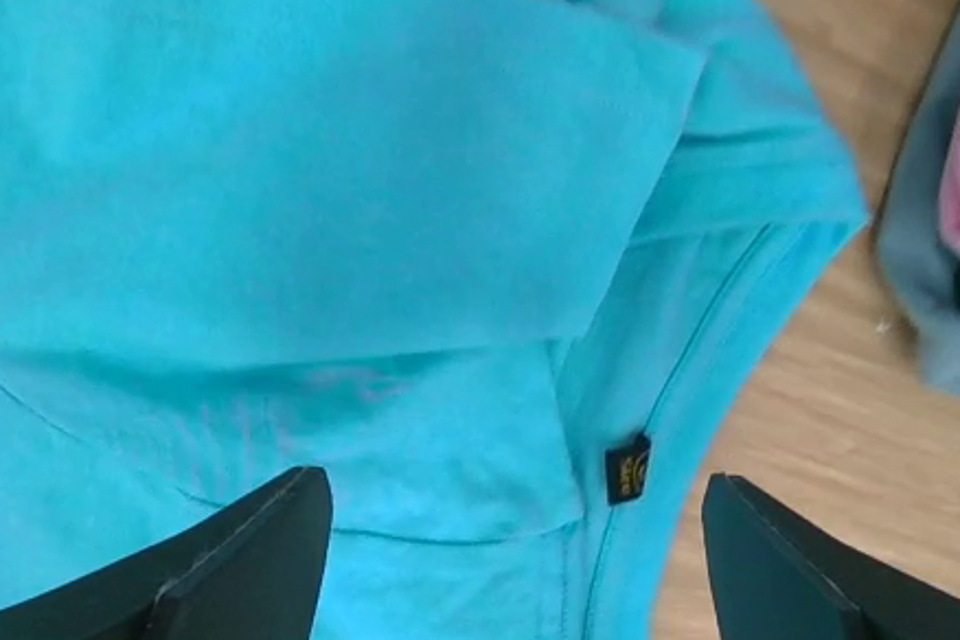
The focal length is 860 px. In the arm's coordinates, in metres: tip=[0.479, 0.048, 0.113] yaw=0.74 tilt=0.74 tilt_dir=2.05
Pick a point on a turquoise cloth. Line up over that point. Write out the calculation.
Turquoise cloth: at (204, 202)
Where the gripper would land: (443, 400)
Error right in the image ≈ -0.059 m
Error up in the image ≈ 0.051 m
Image right, in the arm's axes = (cos(yaw), sin(yaw)) = (cos(0.74), sin(0.74)) = (0.738, 0.674)
Image up, in the arm's axes = (-sin(yaw), cos(yaw)) = (-0.674, 0.738)
Move = error right × image right + error up × image up = -0.059 × (0.738, 0.674) + 0.051 × (-0.674, 0.738) = (-0.078, -0.002) m
Target = tip + move = (0.479, 0.048) + (-0.078, -0.002) = (0.401, 0.046) m
Length of the move = √((-0.078)² + (-0.002)²) = 0.078 m
Lined up to begin with (within 0.02 m)? 0.078 ≥ 0.02, so no
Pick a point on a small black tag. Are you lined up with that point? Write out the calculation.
Small black tag: at (627, 463)
Where the gripper would land: (443, 400)
Error right in the image ≈ 0.053 m
Error up in the image ≈ -0.020 m
Image right, in the arm's axes = (cos(yaw), sin(yaw)) = (cos(0.74), sin(0.74)) = (0.738, 0.674)
Image up, in the arm's axes = (-sin(yaw), cos(yaw)) = (-0.674, 0.738)
Move = error right × image right + error up × image up = 0.053 × (0.738, 0.674) + (-0.020) × (-0.674, 0.738) = (0.053, 0.021) m
Target = tip + move = (0.479, 0.048) + (0.053, 0.021) = (0.532, 0.069) m
Length of the move = √(0.053² + 0.021²) = 0.057 m
Lined up (within 0.02 m)? 0.057 ≥ 0.02, so no
